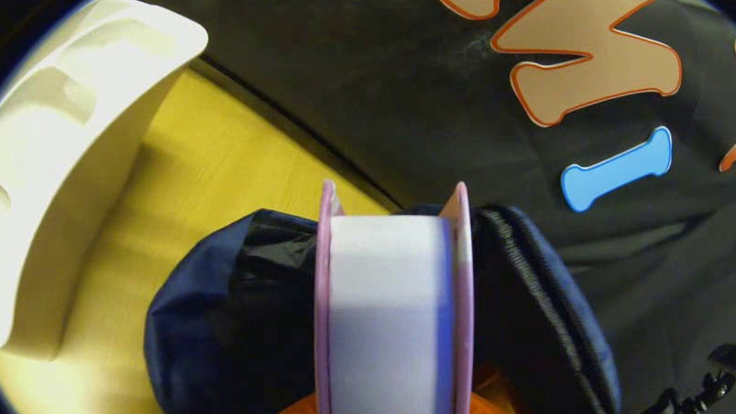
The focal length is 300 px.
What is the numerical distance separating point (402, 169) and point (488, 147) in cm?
14.7

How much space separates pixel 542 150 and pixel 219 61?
510 millimetres

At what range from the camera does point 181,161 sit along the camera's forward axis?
0.980ft

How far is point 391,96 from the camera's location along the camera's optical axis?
373 millimetres

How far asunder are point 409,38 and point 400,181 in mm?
282

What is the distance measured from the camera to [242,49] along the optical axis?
0.329 meters

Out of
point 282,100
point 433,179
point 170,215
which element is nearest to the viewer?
point 170,215

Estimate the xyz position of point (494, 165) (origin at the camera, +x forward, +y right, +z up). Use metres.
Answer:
(0.443, 0.200, 0.082)

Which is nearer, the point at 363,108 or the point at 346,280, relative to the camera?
the point at 346,280

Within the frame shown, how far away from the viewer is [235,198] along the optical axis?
0.336 meters

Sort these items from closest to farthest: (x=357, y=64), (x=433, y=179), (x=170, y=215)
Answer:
1. (x=170, y=215)
2. (x=357, y=64)
3. (x=433, y=179)

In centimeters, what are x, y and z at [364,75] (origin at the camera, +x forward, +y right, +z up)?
(35.0, -0.9, 19.4)

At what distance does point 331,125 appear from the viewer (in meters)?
0.434

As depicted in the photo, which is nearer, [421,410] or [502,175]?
[421,410]

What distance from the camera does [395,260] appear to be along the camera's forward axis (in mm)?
83

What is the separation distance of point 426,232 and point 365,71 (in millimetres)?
331

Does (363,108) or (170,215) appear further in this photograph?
(363,108)

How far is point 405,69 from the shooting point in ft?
1.089

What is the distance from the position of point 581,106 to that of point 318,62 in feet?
1.177

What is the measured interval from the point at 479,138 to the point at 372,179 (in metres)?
0.203

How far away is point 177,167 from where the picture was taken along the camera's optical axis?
0.291m

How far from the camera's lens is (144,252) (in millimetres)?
221

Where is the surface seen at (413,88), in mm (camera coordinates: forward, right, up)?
(355, 54, 176)
